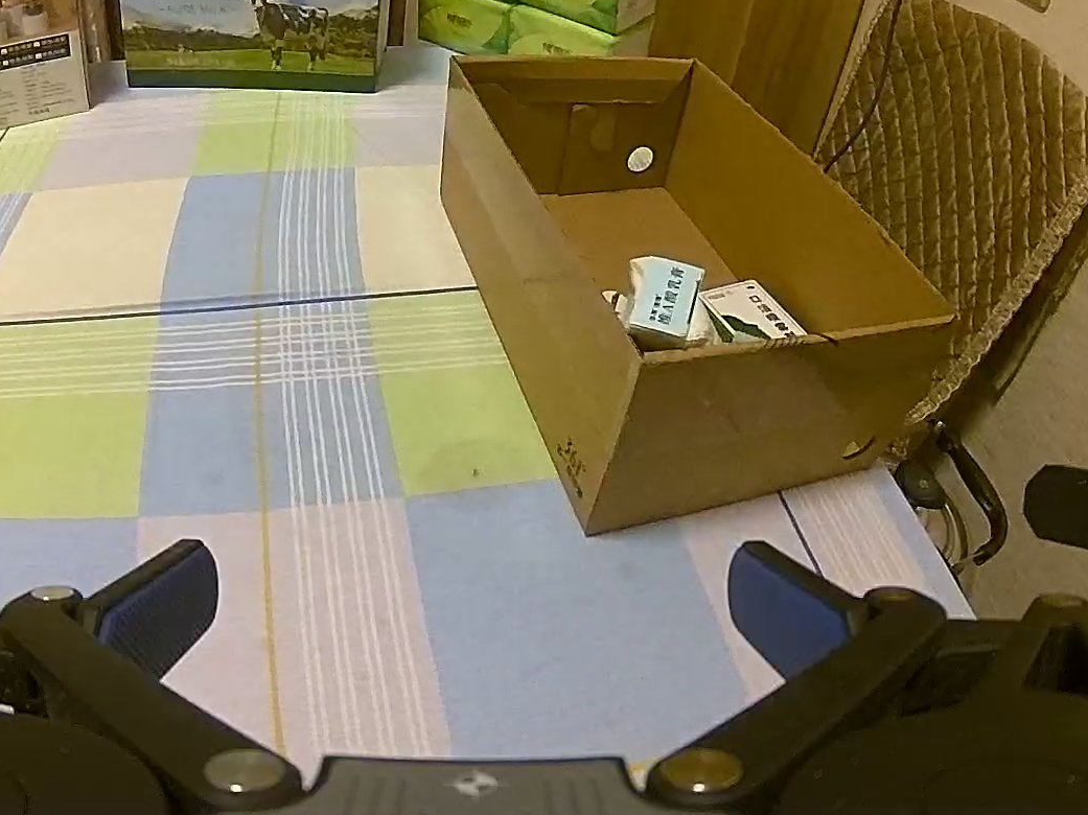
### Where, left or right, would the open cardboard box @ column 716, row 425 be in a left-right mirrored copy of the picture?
left

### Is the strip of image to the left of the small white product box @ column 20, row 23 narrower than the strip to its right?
yes

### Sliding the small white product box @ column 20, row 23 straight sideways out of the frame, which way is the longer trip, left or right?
right

